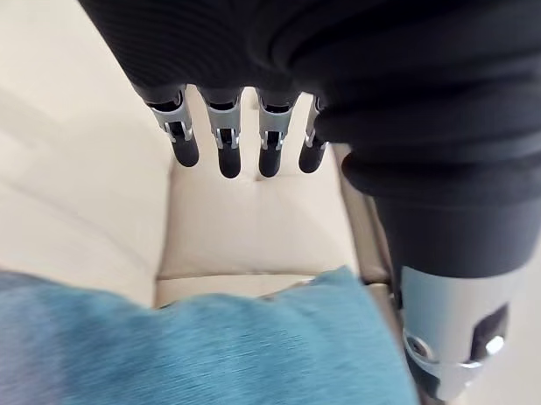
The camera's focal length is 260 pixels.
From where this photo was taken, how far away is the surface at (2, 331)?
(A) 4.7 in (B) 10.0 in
A

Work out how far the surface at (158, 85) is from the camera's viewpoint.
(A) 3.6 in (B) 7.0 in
A

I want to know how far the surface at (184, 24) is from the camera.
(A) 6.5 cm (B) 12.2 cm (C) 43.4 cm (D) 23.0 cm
A

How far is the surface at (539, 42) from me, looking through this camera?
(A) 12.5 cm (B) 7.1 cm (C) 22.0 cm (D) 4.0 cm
D

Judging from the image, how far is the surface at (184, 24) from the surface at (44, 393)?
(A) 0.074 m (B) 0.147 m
B

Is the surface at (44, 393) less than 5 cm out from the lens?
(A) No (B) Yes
A

